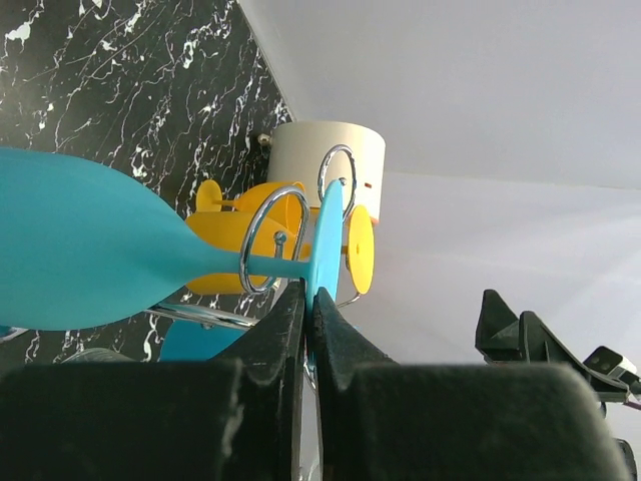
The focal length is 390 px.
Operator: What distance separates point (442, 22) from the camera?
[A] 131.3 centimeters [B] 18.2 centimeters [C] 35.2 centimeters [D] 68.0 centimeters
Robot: [D]
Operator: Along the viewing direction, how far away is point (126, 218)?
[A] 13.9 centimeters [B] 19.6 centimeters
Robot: [A]
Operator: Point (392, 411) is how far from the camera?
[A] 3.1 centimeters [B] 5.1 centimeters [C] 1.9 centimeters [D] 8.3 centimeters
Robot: [A]
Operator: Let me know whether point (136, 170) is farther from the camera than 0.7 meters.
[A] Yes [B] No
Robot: [B]
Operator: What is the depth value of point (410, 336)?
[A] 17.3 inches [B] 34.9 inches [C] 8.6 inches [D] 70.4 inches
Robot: [B]
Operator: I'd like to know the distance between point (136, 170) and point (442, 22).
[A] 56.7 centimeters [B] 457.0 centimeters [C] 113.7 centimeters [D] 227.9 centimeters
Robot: [A]
